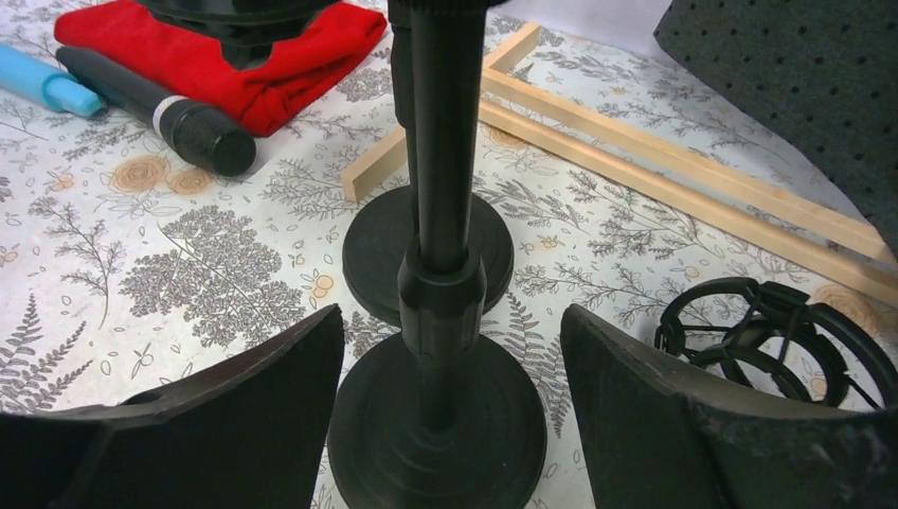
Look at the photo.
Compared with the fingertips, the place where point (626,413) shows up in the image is lower.
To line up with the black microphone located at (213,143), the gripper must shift left.
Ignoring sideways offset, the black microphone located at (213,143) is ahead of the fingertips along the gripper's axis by 17.2 cm.
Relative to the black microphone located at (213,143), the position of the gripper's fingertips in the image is lower.
